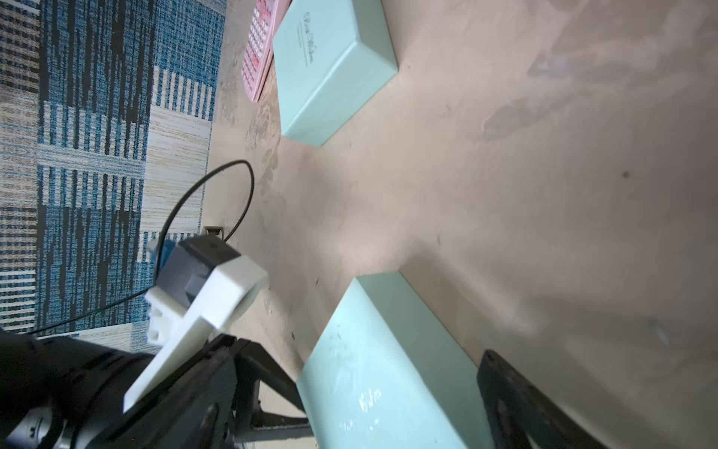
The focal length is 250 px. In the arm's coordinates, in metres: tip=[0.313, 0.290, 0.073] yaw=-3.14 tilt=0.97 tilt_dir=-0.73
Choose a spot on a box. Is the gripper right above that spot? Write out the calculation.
Box: at (389, 380)
Spot straight below the gripper: (395, 351)
Error right in the image ≈ -0.003 m
Error up in the image ≈ -0.012 m
Image right, in the arm's axes = (cos(yaw), sin(yaw)) = (cos(-3.14), sin(-3.14)) = (-1.000, -0.002)
Image up, in the arm's axes = (-sin(yaw), cos(yaw)) = (0.002, -1.000)
Move = error right × image right + error up × image up = -0.003 × (-1.000, -0.002) + (-0.012) × (0.002, -1.000) = (0.003, 0.012) m
Target = tip + move = (0.313, 0.290) + (0.003, 0.012) = (0.316, 0.302) m
Length of the move = √(0.003² + 0.012²) = 0.012 m
Lined up (within 0.02 m)? 0.012 < 0.02, so yes
